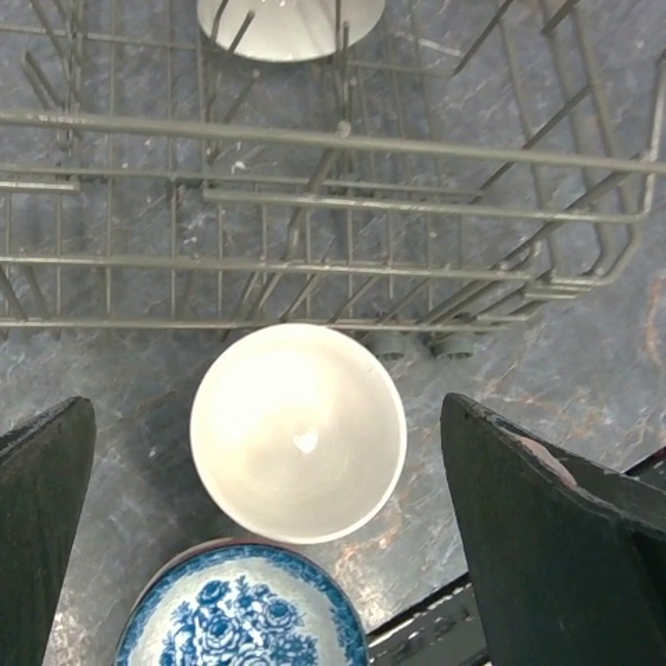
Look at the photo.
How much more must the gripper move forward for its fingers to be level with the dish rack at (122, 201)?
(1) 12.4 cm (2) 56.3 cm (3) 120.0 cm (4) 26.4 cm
4

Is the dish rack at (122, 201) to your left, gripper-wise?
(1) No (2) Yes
2

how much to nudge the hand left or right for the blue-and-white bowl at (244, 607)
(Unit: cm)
left: 1.3 cm

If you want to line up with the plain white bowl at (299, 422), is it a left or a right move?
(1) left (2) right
2

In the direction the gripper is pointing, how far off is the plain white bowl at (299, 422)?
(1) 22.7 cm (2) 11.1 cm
2

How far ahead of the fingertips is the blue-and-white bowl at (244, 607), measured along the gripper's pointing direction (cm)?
1.0 cm

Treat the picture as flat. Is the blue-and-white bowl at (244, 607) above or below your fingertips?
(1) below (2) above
1

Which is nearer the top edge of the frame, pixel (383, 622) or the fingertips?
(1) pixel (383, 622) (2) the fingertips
2

